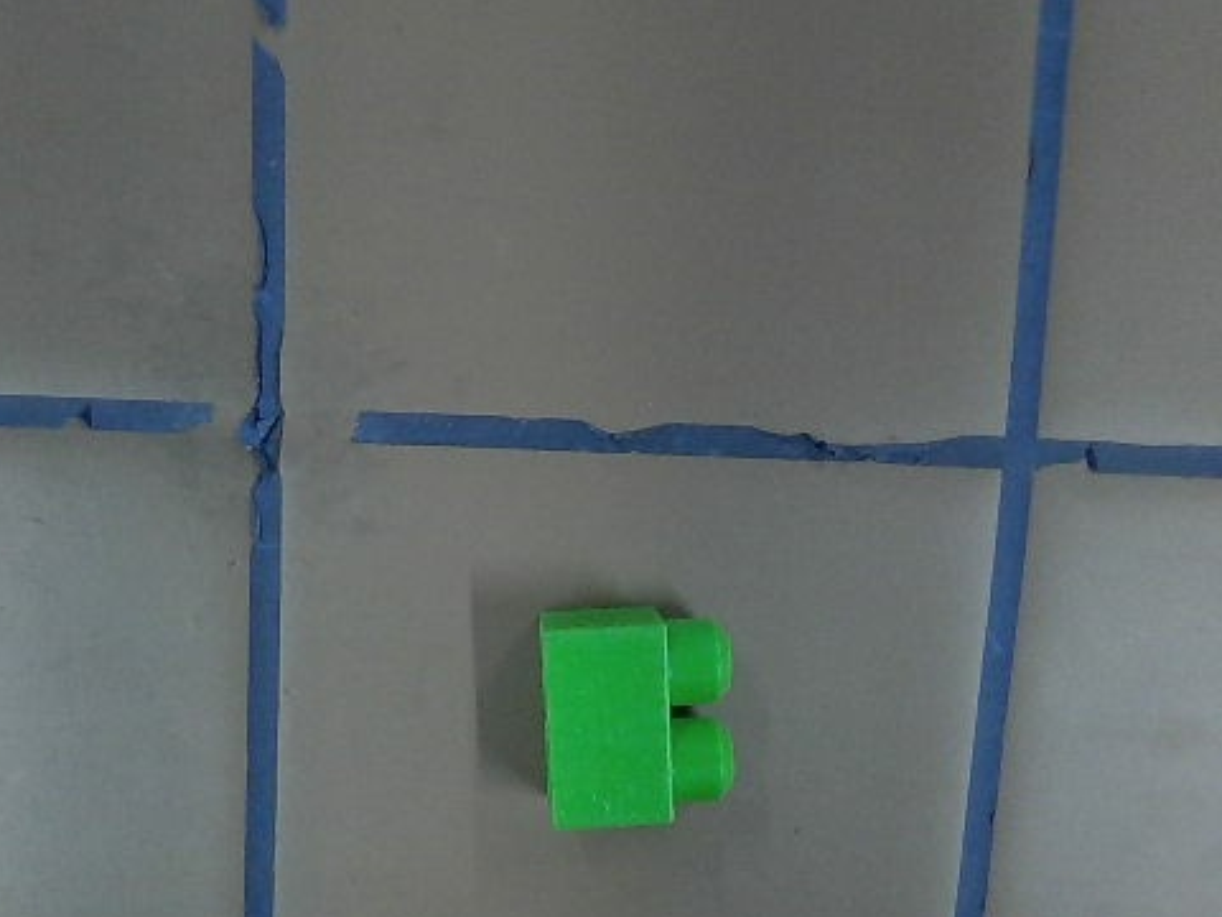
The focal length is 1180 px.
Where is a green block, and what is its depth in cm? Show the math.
Position in the image: (617, 663)
Endpoints: (633, 610), (644, 823)
Size in the image = sqrt((644 - 633)^2 + (823 - 610)^2) = 213 px
Real size ≈ 6.5 cm
Distance = focal length * real size / size in the image = 1180 * 6.5 / 213 = 36.0 cm
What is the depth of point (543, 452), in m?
0.376
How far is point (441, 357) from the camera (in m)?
0.371
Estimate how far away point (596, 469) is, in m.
0.376
